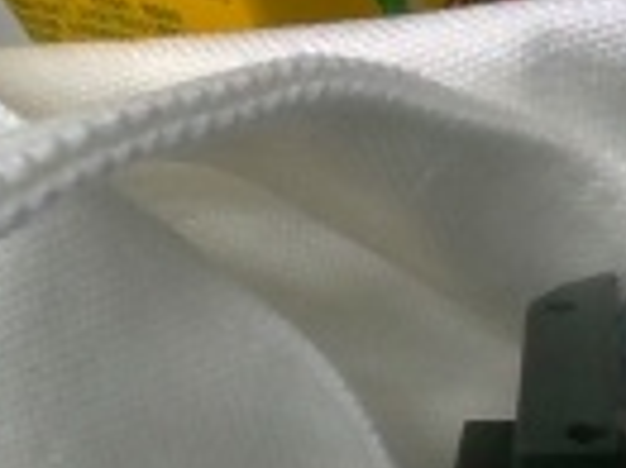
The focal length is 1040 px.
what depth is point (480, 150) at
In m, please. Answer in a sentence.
Along the camera's viewing axis, point (480, 150) is 0.083 meters out.

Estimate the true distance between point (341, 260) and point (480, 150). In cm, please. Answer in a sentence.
Point (341, 260) and point (480, 150) are 1.8 centimeters apart.

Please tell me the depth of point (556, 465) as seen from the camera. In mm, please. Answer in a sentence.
Seen from the camera, point (556, 465) lies at a depth of 68 millimeters.

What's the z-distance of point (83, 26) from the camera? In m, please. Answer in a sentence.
Point (83, 26) lies at roughly 0.137 meters from the camera.

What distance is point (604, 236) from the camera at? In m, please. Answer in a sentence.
The depth of point (604, 236) is 0.088 meters.

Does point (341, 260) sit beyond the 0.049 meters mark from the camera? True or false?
true

